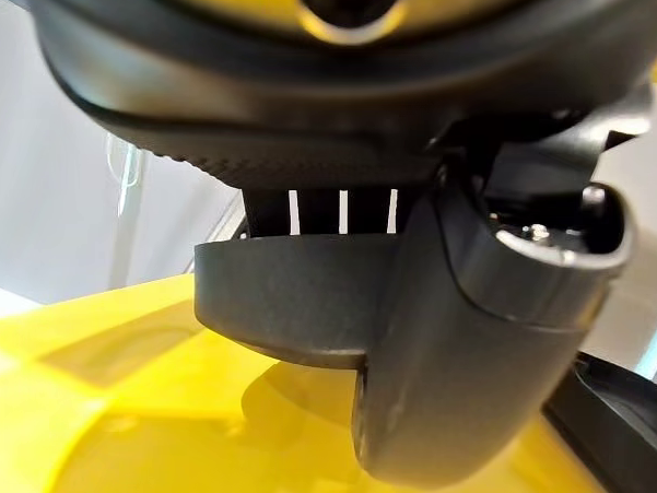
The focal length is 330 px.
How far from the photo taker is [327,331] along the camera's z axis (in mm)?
83

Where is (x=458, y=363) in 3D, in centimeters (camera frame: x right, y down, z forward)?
(2.6, 2.3, 6.4)

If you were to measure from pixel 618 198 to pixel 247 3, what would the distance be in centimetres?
7.2

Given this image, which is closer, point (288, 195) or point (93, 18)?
point (93, 18)

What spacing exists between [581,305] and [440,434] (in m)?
0.04

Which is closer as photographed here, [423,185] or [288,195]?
[423,185]

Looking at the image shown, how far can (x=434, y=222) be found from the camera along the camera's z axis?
0.06m

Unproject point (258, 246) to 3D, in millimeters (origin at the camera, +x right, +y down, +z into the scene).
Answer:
(-19, 0, 92)

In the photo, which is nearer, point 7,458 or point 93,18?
point 93,18

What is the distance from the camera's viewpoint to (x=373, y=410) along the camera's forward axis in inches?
3.08

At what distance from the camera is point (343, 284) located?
8.2cm

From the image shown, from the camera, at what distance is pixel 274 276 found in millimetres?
90

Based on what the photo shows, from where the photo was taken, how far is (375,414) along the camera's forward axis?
0.256 feet

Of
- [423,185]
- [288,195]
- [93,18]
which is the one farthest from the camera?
[288,195]

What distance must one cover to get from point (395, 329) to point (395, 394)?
0.01m

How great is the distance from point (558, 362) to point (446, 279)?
0.03 meters

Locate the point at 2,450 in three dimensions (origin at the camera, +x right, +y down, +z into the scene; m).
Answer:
(-0.107, 0.067, 0.108)

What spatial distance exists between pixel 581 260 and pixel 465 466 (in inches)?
2.31

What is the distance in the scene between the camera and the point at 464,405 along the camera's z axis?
0.222ft

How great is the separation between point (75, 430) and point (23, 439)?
1.6 centimetres

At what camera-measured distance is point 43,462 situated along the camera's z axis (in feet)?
0.35

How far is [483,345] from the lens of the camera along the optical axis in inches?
2.36

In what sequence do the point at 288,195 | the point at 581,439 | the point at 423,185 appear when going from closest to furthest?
1. the point at 423,185
2. the point at 288,195
3. the point at 581,439
